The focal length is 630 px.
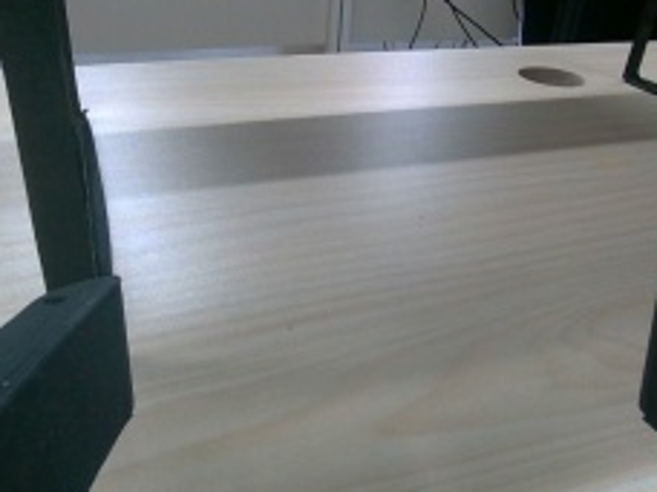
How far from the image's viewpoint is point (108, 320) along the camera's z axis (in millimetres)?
94

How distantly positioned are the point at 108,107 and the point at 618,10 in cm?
123.6

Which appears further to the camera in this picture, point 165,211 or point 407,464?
point 165,211

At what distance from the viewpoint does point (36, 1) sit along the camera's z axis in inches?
6.14

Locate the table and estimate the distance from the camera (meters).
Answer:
[373, 271], 0.284 meters

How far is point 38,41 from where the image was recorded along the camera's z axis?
0.525ft

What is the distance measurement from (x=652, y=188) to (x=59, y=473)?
0.38 meters

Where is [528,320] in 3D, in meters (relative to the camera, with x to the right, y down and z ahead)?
(0.083, 0.031, 0.258)

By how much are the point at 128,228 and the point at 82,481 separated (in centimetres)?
23.6

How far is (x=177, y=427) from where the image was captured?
0.20 meters

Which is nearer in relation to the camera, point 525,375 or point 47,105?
point 47,105

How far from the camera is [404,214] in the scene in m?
0.33

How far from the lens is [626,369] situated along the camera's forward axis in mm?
235

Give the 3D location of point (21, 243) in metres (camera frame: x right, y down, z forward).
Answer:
(-0.143, -0.001, 0.292)

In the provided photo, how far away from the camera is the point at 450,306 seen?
264mm

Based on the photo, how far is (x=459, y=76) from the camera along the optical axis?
1.834ft

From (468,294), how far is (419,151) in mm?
160

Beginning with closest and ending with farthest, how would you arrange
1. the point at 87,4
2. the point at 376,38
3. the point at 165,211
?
the point at 165,211 → the point at 87,4 → the point at 376,38
